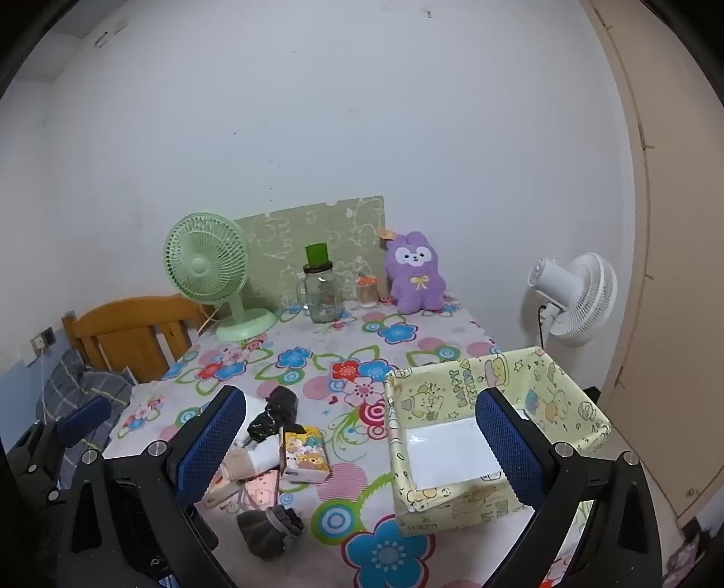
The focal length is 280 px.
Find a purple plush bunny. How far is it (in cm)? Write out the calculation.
Pixel: (411, 262)
Opposite edges: (391, 278), (437, 267)
Size in the image = sqrt((437 - 391)**2 + (278 - 267)**2) = 47 px
Physical size ~ 11.7 cm
Distance from the camera = focal length * physical size / size in the image = 280 * 11.7 / 47 = 69.7 cm
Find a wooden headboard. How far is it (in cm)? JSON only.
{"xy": [124, 327], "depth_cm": 78.0}
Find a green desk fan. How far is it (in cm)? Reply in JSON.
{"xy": [204, 249], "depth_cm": 51.3}
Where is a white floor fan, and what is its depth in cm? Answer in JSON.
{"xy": [579, 292], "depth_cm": 59.3}
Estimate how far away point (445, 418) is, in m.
0.31
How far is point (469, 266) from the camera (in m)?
0.77
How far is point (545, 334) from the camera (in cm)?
69.0
